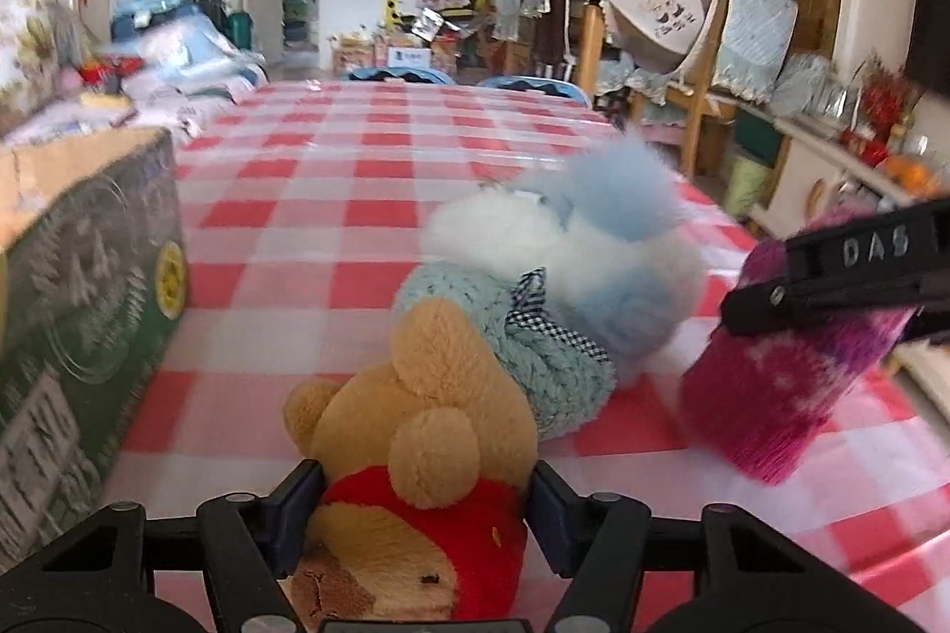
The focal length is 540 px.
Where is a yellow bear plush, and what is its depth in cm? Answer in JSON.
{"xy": [419, 463], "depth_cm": 10.9}
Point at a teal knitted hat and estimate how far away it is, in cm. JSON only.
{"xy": [515, 348], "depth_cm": 17.7}
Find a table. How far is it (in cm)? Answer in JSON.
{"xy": [328, 232], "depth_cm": 35.5}
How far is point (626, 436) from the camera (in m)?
0.215
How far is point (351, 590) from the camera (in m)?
0.106
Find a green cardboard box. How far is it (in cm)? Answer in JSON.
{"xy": [84, 320], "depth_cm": 15.6}
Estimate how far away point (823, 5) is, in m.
1.216
